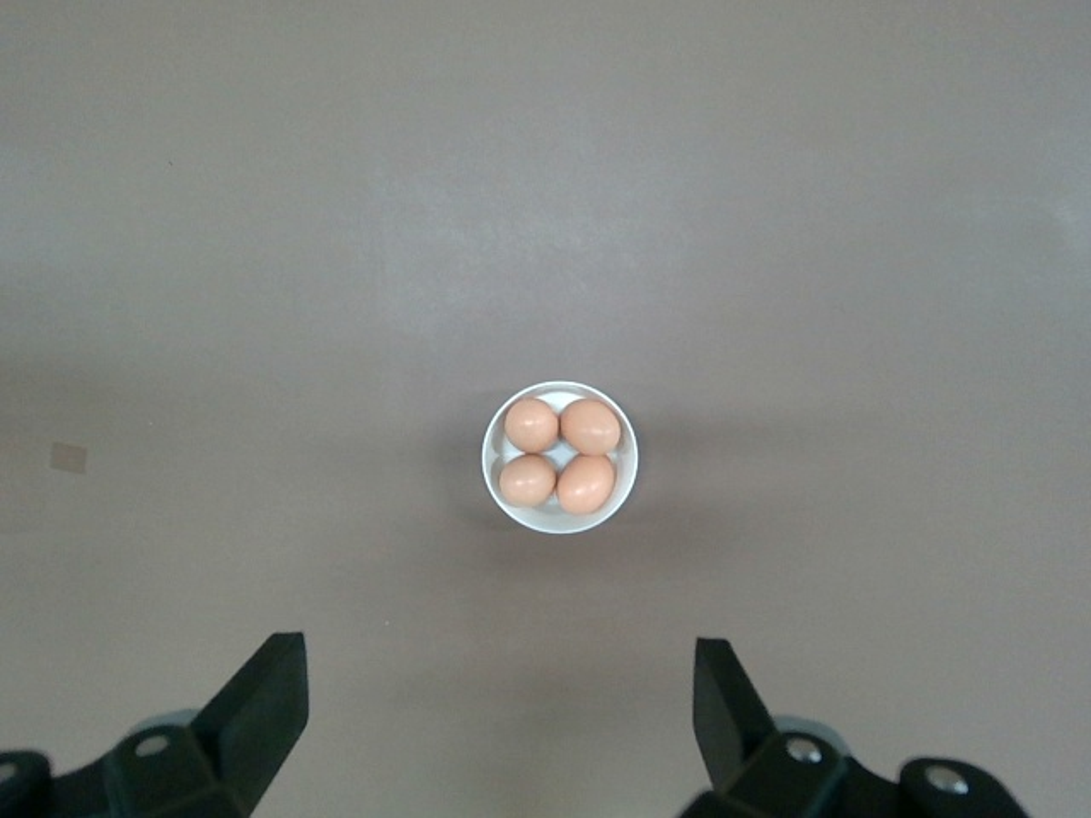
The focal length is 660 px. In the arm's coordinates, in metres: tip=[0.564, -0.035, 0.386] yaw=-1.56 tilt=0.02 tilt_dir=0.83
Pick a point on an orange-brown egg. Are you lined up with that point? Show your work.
Orange-brown egg: at (529, 478)
Where the gripper would land: (537, 443)
Gap right in the picture ≈ -0.006 m
Gap up in the picture ≈ -0.027 m
Picture right, in the arm's axes = (cos(yaw), sin(yaw)) = (cos(-1.56), sin(-1.56)) = (0.011, -1.000)
Picture up, in the arm's axes = (-sin(yaw), cos(yaw)) = (1.000, 0.011)
Move = gap right × picture right + gap up × picture up = -0.006 × (0.011, -1.000) + (-0.027) × (1.000, 0.011) = (-0.027, 0.006) m
New position = tip + move = (0.564, -0.035) + (-0.027, 0.006) = (0.537, -0.029) m
Distance to move = √((-0.027)² + 0.006²) = 0.028 m
Lined up (within 0.02 m)? 0.028 ≥ 0.02, so no
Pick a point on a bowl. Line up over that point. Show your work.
Bowl: at (548, 518)
Where the gripper would land: (537, 443)
Gap right in the picture ≈ 0.007 m
Gap up in the picture ≈ -0.062 m
Picture right, in the arm's axes = (cos(yaw), sin(yaw)) = (cos(-1.56), sin(-1.56)) = (0.011, -1.000)
Picture up, in the arm's axes = (-sin(yaw), cos(yaw)) = (1.000, 0.011)
Move = gap right × picture right + gap up × picture up = 0.007 × (0.011, -1.000) + (-0.062) × (1.000, 0.011) = (-0.062, -0.008) m
New position = tip + move = (0.564, -0.035) + (-0.062, -0.008) = (0.502, -0.043) m
Distance to move = √((-0.062)² + (-0.008)²) = 0.063 m
Lined up already (within 0.02 m)? 0.063 ≥ 0.02, so no
